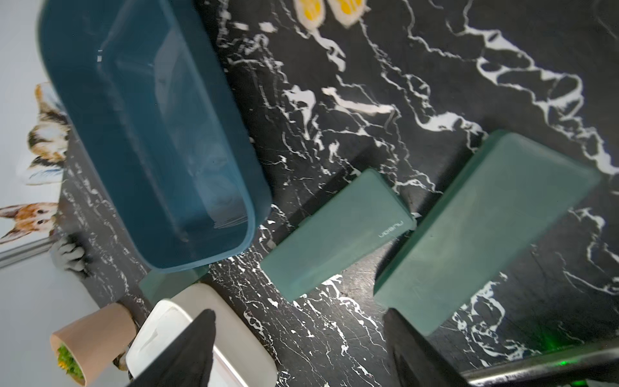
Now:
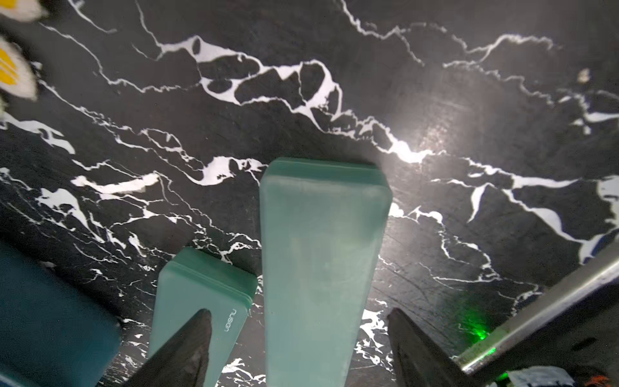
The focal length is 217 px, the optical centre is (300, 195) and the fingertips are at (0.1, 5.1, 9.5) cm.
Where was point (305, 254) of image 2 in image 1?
[490, 204]
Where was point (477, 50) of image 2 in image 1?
out of view
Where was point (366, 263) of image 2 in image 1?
[531, 233]
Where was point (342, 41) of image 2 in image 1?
[608, 70]
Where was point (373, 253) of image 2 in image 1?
[544, 227]
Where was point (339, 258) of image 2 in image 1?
[514, 217]
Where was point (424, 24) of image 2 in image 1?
out of view
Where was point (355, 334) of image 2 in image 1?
[477, 287]
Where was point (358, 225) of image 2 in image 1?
[556, 193]
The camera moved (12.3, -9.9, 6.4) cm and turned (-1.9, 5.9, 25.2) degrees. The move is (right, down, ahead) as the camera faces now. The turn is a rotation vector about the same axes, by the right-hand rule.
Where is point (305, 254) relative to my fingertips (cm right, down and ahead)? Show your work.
In image 1: (490, 204)
Lens distortion: small
Without the rotation = (490, 204) rotated by (1.9, -5.9, -25.2) degrees = (441, 125)
Shift in x = 441 - 305 = 136 px
Pixels from centre = 441 - 300 = 141 px
Depth = (focal length * move right - pixels from centre * move ahead) / shift = (217 * 12.3 - 141 * 6.4) / 136 = (2669.1 - 902.4) / 136 = 1766.7 / 136 = 13.0 cm
Right of the camera ≈ 0.3 cm
Down from the camera ≈ 3.3 cm
From the fingertips = (right, down, depth) - fingertips = (0.3, 3.3, 13.0) - (0.1, 5.1, 9.5) = (0.2, -1.8, 3.5) cm
Between the fingers? no
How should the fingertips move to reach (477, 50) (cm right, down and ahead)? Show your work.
In image 1: out of view, so can't triangulate
Depth by eye ≈ 9.7 cm
Right of the camera ≈ 7.9 cm
Down from the camera ≈ -6.0 cm
From the fingertips = (right, down, depth) - fingertips = (7.9, -6.0, 9.7) - (0.1, 5.1, 9.5) = (7.8, -11.1, 0.2) cm
Between the fingers? no
